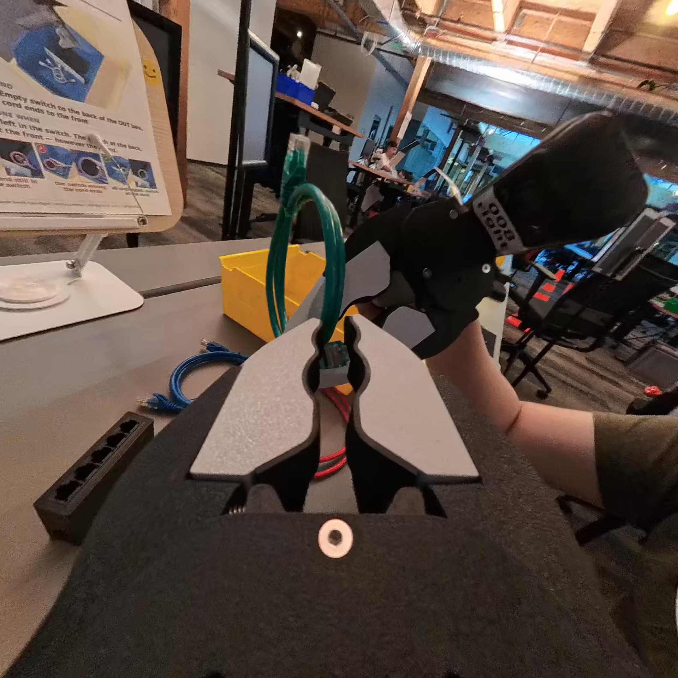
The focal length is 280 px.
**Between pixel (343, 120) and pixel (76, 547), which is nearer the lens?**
Pixel (76, 547), I think.

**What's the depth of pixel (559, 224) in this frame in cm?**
That's 12.1 cm.

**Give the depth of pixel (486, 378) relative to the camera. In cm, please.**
Looks like 34.1 cm.

